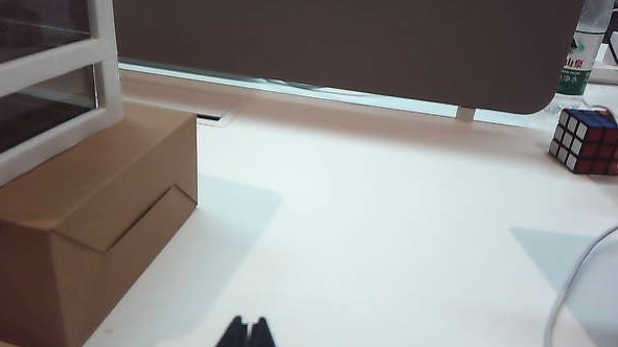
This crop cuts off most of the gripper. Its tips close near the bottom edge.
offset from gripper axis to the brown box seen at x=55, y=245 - 116 millimeters to the left, 87 millimeters down
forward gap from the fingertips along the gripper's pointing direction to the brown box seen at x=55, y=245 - 119 millimeters
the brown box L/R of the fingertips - left
